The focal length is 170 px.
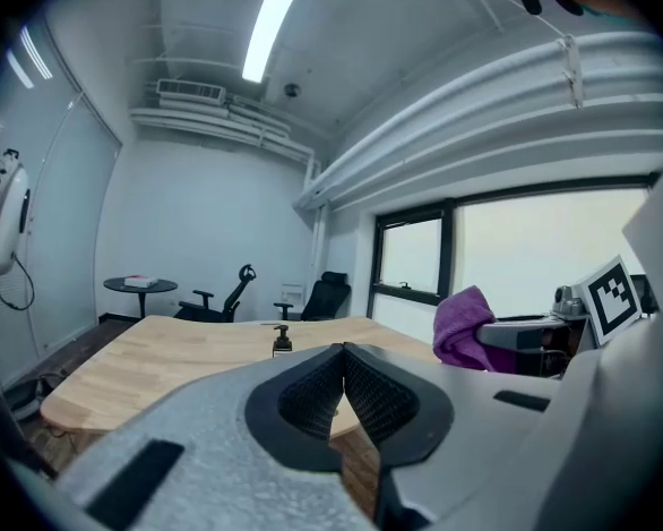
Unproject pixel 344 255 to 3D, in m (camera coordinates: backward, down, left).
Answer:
(-2.141, -0.128, -0.164)

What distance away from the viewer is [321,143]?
2.54 metres

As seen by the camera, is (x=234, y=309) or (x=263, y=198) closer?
(x=234, y=309)

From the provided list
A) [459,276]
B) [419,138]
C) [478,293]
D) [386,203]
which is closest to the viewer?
[478,293]

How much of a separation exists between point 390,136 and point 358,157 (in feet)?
1.04

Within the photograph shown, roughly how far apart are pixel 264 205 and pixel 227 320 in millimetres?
1649

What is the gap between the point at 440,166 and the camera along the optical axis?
1.08m

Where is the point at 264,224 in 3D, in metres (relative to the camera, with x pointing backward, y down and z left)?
(-2.360, -0.587, 0.979)

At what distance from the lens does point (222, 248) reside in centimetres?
208.1

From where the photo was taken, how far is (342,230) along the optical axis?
224.1 centimetres

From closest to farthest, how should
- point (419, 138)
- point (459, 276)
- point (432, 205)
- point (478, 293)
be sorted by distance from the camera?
point (478, 293)
point (419, 138)
point (459, 276)
point (432, 205)

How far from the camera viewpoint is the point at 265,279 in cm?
239.9

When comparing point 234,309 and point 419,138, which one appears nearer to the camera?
point 419,138

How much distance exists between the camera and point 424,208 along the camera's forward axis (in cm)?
147.6

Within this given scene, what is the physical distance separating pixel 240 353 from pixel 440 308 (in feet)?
2.20

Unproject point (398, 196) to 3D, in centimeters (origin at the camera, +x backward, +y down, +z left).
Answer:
(-145.9, -64.4, -62.6)

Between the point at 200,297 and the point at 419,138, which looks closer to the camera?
the point at 419,138

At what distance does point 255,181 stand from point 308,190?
935 mm

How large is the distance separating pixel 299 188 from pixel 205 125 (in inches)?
64.60

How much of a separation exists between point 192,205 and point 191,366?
2281 millimetres

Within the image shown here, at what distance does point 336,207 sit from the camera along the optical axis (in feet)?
7.93

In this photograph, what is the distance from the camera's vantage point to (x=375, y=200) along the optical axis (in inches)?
68.36

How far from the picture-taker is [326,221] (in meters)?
2.39
